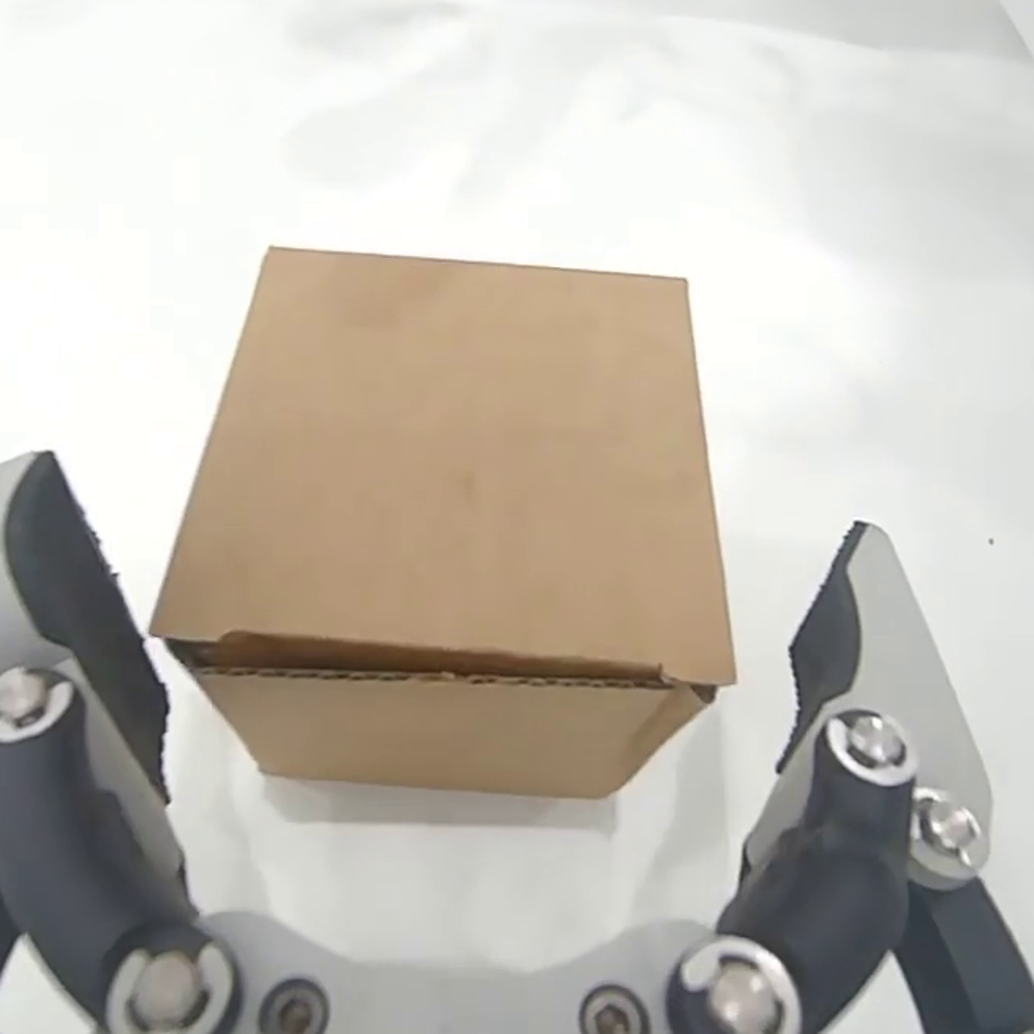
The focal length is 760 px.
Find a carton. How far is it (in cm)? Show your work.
Pixel: (446, 535)
Edges: (186, 506), (720, 545)
Size in pixels = √((720 − 186)² + (545 − 506)²) = 535 px
Actual size ≈ 8.2 cm
Distance from the camera = focal length × actual size ÷ size in pixels = 760 × 8.2 ÷ 535 = 11.6 cm
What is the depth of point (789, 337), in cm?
25.4
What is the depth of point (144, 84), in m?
0.32
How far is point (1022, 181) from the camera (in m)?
0.31
